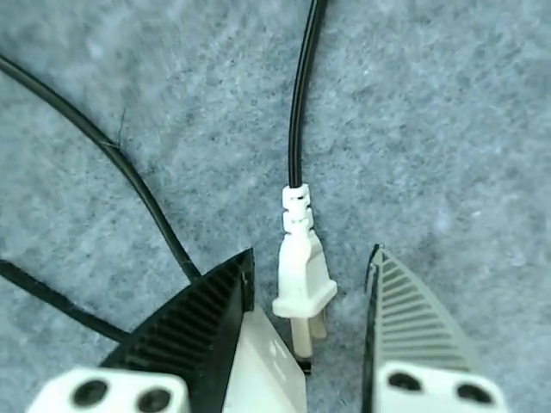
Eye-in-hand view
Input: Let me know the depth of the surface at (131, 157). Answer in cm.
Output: Its depth is about 12.0 cm.
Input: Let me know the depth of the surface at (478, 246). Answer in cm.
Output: Its depth is about 13.0 cm.
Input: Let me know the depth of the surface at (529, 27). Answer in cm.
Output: Its depth is about 10.4 cm.
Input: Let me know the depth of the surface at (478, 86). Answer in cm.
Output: Its depth is about 11.0 cm.
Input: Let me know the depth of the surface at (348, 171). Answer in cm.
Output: Its depth is about 12.0 cm.
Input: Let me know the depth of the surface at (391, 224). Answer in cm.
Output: Its depth is about 12.7 cm.
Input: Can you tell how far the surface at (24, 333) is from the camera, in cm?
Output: Roughly 14.9 cm from the viewpoint.
